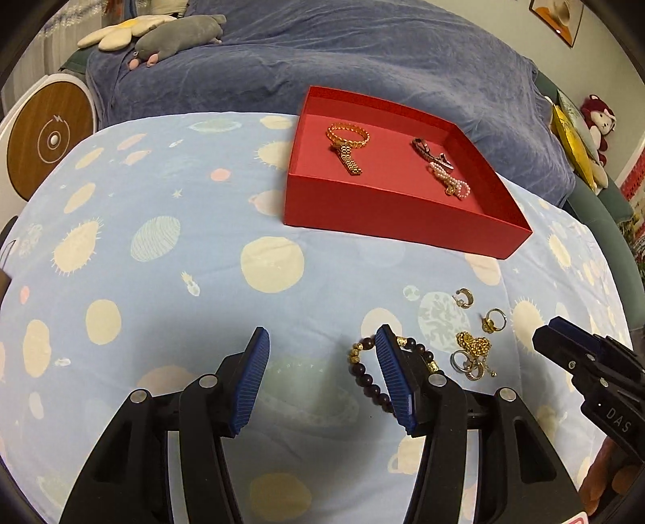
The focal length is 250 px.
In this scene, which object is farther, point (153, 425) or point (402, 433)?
point (402, 433)

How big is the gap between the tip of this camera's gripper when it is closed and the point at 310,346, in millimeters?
22

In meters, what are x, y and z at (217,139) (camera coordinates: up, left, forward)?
(0.160, 0.129, 0.254)

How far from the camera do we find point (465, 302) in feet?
0.61

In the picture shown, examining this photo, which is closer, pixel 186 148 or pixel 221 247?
pixel 221 247

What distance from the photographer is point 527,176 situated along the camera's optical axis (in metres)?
0.73

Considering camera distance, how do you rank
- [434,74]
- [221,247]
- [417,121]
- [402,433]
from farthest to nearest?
1. [434,74]
2. [417,121]
3. [221,247]
4. [402,433]

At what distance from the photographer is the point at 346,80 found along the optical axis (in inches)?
23.66

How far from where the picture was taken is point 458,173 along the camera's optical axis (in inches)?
12.16

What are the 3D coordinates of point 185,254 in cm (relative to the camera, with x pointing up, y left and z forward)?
(1.3, 10.3, 16.6)

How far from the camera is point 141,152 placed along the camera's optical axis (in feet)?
0.74

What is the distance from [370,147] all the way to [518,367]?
304 mm

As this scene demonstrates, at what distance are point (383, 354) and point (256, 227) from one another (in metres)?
0.14

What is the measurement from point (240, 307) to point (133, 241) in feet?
0.38

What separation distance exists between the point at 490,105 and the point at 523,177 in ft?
1.19

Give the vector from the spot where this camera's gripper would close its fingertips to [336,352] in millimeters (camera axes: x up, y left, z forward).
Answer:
(-16, -8, 18)

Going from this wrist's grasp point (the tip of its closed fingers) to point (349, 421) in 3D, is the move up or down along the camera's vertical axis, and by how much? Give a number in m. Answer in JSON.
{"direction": "down", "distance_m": 0.052}

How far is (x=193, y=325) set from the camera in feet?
0.46

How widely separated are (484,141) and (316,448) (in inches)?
39.14

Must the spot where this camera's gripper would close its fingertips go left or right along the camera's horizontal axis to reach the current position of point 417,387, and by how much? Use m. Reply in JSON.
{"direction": "right", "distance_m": 0.032}

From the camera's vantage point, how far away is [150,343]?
0.13m

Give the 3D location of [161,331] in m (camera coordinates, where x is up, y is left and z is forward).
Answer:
(-0.038, 0.104, 0.133)

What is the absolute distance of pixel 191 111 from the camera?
0.63m

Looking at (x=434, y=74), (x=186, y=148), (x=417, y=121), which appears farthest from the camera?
(x=434, y=74)

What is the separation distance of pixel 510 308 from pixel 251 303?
232 millimetres

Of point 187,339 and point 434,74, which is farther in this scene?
point 434,74

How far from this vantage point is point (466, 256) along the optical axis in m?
0.22
